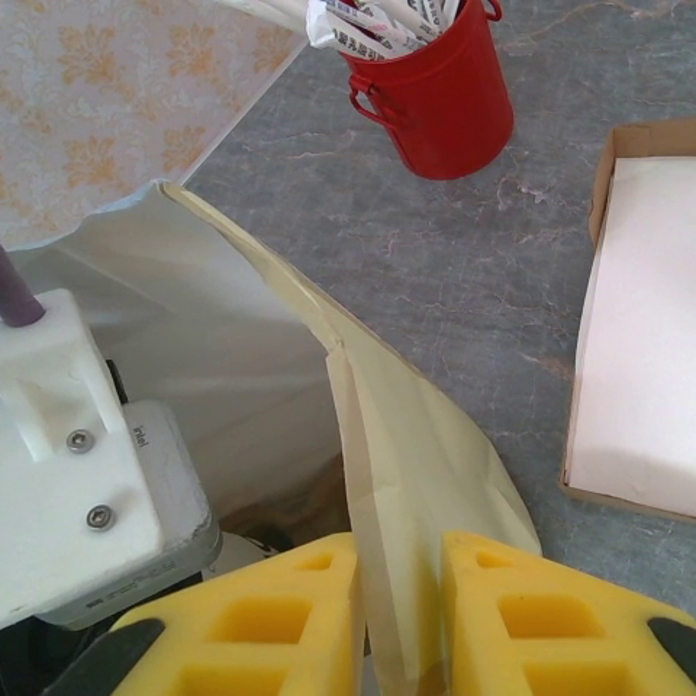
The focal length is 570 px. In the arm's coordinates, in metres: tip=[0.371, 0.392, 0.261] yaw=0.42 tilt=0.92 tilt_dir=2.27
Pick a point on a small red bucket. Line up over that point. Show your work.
Small red bucket: at (435, 94)
Where the gripper would land: (405, 556)
Gap right in the image ≈ -0.034 m, after correcting for the viewing angle (in raw pixels, the point is right of the landing spot)
Gap up in the image ≈ 0.274 m
Image right, in the arm's axes = (cos(yaw), sin(yaw)) = (cos(0.42), sin(0.42)) = (0.913, 0.408)
Image up, in the arm's axes = (-sin(yaw), cos(yaw)) = (-0.408, 0.913)
Move = gap right × image right + gap up × image up = -0.034 × (0.913, 0.408) + 0.274 × (-0.408, 0.913) = (-0.143, 0.236) m
New position = tip + move = (0.371, 0.392) + (-0.143, 0.236) = (0.228, 0.628) m
Length of the move = √((-0.143)² + 0.236²) = 0.276 m
Already lined up (within 0.02 m)? 0.276 ≥ 0.02, so no
